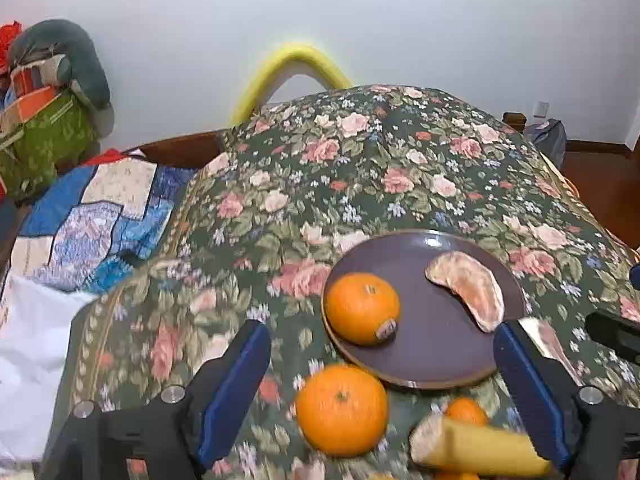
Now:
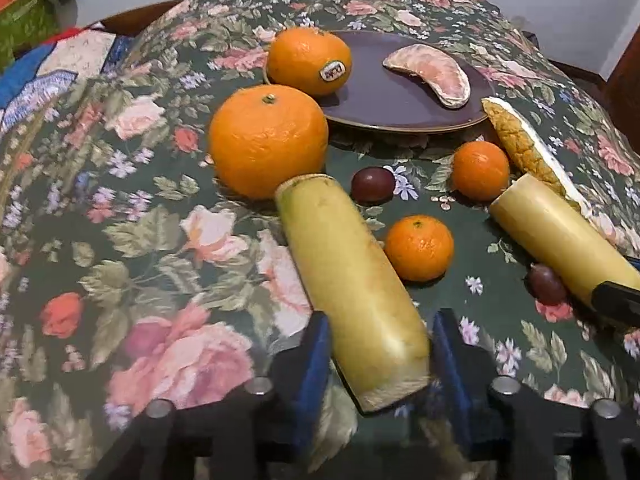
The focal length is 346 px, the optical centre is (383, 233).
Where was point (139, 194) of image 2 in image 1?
[245, 447]
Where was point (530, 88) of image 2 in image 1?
[559, 270]
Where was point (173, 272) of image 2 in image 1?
out of view
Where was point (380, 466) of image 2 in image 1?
out of view
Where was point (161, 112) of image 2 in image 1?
hidden
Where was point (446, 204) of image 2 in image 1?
hidden
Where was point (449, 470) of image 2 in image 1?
out of view
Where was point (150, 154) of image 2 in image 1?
hidden
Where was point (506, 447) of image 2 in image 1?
on the gripper
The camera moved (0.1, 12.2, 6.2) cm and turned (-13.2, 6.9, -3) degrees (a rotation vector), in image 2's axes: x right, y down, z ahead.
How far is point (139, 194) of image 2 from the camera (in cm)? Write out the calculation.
Same point in image 1: (245, 447)
Lens distortion: too large to triangulate
Depth ≈ 15.3 cm
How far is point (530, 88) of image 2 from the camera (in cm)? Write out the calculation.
Same point in image 1: (559, 270)
Lens distortion: too large to triangulate
Depth ≈ 32.9 cm
